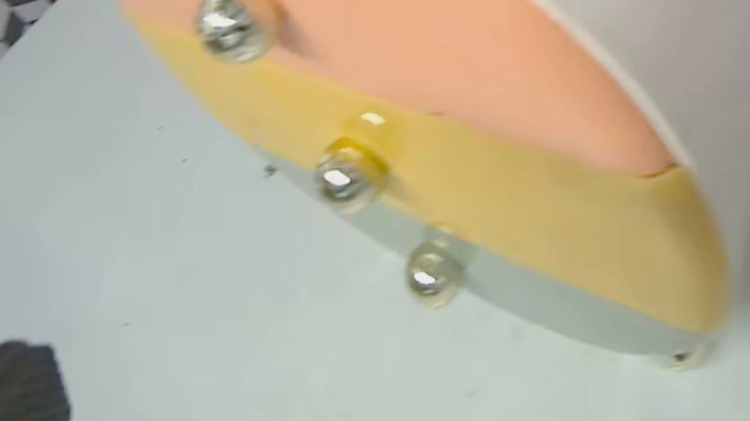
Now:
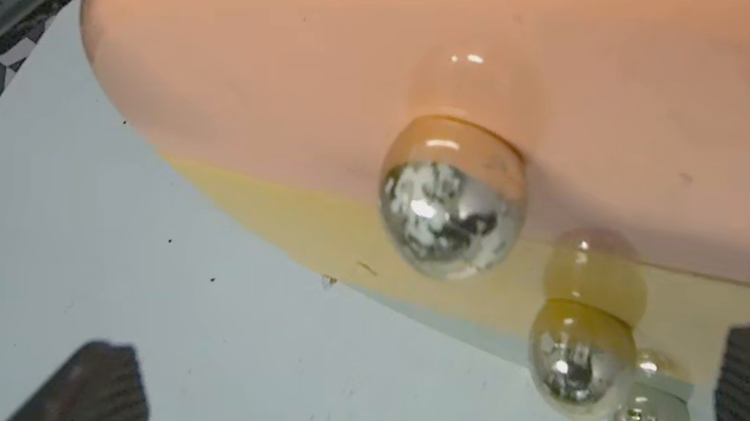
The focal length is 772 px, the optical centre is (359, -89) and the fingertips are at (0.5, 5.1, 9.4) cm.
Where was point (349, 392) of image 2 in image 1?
[263, 253]
